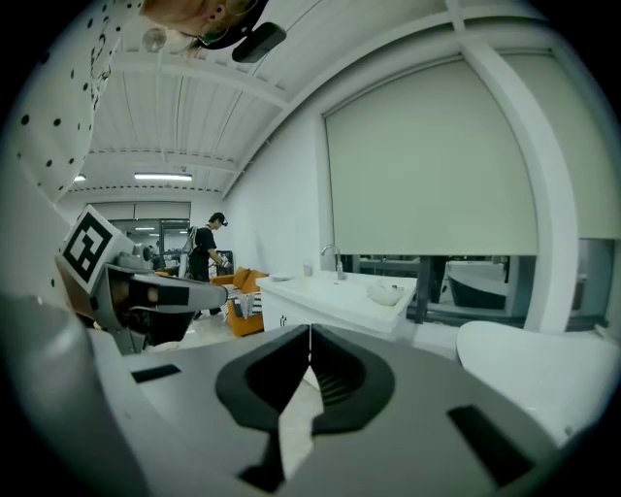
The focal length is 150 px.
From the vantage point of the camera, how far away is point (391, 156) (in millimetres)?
918

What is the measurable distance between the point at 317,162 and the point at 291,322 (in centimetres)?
135.9

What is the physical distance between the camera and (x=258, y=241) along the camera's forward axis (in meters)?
2.21

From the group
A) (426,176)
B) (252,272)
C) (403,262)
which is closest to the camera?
(426,176)

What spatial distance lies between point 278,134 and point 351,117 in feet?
3.66

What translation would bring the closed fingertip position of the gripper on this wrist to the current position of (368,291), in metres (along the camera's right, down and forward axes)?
(0.283, 0.166, 0.561)

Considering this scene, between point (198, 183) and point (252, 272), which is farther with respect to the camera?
point (198, 183)

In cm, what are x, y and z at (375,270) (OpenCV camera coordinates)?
(77.8, 28.4, 166.5)

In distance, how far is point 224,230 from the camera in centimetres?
382.0

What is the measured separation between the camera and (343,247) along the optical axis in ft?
4.26

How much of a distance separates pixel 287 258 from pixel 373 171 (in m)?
1.22

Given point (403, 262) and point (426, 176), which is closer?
point (426, 176)

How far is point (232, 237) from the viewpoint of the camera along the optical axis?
3.41 metres

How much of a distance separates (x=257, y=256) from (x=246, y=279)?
1.293ft

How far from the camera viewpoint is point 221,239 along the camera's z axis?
376.5cm

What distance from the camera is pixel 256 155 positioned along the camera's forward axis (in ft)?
7.48

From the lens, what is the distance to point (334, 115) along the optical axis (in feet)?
4.12

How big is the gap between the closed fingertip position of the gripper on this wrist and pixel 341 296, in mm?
702

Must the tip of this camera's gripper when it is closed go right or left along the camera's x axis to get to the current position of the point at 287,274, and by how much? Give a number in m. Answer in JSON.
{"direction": "left", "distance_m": 0.201}

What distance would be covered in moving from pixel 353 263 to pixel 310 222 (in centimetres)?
68.3

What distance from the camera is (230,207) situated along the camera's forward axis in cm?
356.4

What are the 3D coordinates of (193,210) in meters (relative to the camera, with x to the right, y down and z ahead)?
(-3.459, -1.077, 3.500)

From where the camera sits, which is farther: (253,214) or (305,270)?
(253,214)

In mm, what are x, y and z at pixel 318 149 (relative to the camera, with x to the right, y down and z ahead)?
(69, -972, 1282)

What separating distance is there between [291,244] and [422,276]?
1.24 meters

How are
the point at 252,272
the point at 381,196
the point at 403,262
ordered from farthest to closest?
1. the point at 252,272
2. the point at 403,262
3. the point at 381,196

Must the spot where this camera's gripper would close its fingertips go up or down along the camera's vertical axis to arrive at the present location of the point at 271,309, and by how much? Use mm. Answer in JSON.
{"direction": "down", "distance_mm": 412}
